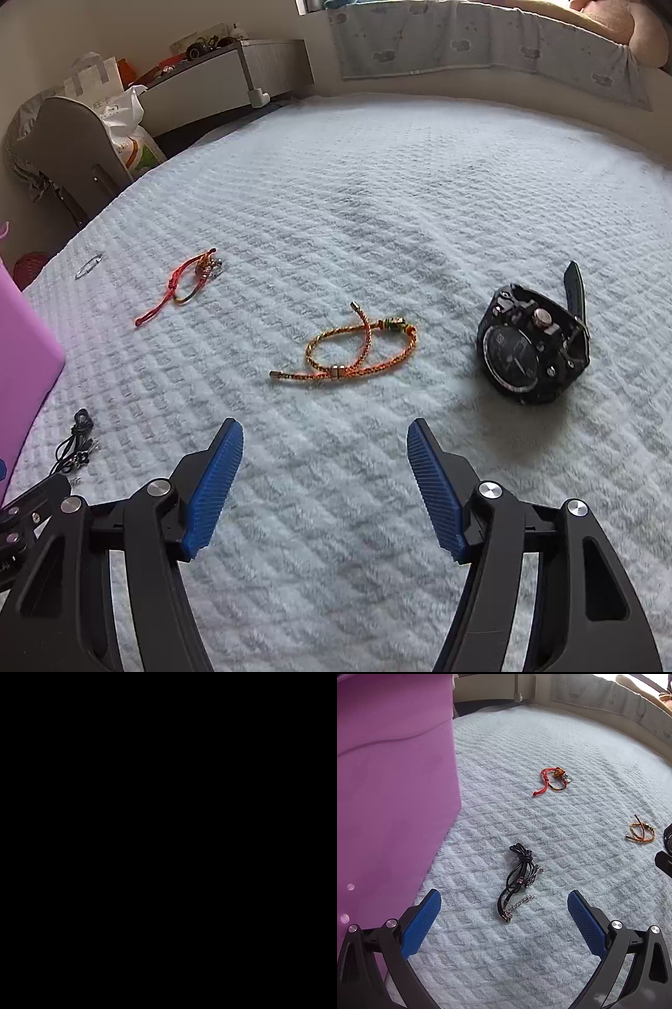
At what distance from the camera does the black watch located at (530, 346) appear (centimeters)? 13.2cm.
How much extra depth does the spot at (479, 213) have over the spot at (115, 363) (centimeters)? 5.5cm.
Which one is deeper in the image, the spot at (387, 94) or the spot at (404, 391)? The spot at (387, 94).
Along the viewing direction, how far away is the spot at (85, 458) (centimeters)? 15.9cm.
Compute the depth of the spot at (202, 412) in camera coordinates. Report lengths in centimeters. 17.4cm.
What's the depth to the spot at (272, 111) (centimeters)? 80.7cm.
